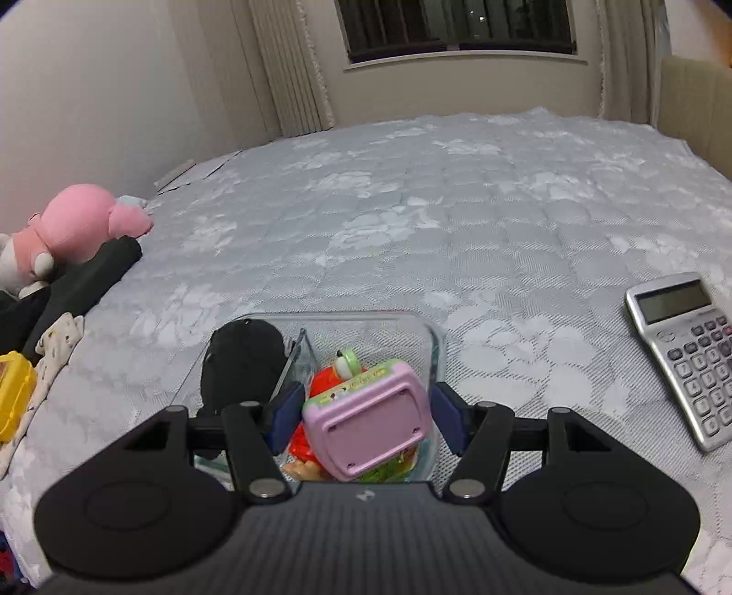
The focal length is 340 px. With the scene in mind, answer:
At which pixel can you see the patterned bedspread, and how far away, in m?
(457, 207), 0.469 m

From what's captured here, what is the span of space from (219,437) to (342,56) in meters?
2.13

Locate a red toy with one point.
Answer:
(327, 380)

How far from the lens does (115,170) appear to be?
0.91 m

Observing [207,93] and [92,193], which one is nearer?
[92,193]

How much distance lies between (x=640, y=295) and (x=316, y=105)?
1.99 m

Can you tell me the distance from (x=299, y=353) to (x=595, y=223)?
0.41 m

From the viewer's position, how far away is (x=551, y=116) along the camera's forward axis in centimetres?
84.4

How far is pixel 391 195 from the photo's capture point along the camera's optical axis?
542 mm

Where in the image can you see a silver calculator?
(686, 348)

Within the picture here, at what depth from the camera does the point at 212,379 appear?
0.22m

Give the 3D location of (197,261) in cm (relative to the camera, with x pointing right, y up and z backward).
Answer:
(-27.8, 7.8, -51.0)

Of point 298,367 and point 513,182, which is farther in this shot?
point 513,182

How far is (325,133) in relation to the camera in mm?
1085

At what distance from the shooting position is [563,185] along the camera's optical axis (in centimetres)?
47.1

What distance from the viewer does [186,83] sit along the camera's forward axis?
1138 millimetres

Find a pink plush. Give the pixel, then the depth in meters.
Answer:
(81, 224), 0.589 meters

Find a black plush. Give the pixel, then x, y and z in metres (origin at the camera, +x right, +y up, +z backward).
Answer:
(242,362), at (-0.085, -0.037, -0.223)

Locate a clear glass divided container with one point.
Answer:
[436,348]

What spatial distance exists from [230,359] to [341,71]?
6.634 ft

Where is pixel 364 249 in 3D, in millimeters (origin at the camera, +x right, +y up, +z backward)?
(-1, 75, -425)

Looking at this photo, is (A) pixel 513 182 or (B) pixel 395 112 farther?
(B) pixel 395 112

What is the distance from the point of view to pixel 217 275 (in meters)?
0.45
